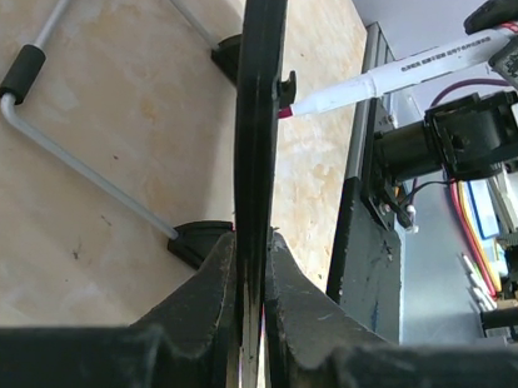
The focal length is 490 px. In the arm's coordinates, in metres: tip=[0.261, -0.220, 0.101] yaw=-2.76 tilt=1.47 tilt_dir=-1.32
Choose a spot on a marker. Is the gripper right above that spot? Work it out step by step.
Marker: at (459, 55)
Going straight down, the gripper lands at: (72, 298)
Offset right in the image ≈ 0.026 m
Offset up in the image ≈ 0.060 m
Image right, in the arm's axes = (cos(yaw), sin(yaw)) = (cos(-2.76), sin(-2.76)) = (-0.928, -0.372)
Image up, in the arm's axes = (-sin(yaw), cos(yaw)) = (0.372, -0.928)
Move = offset right × image right + offset up × image up = 0.026 × (-0.928, -0.372) + 0.060 × (0.372, -0.928) = (-0.002, -0.065) m
New position = tip + move = (0.261, -0.220) + (-0.002, -0.065) = (0.259, -0.285) m
Length of the move = √((-0.002)² + (-0.065)²) = 0.065 m
Lined up (within 0.02 m)? 0.065 ≥ 0.02, so no
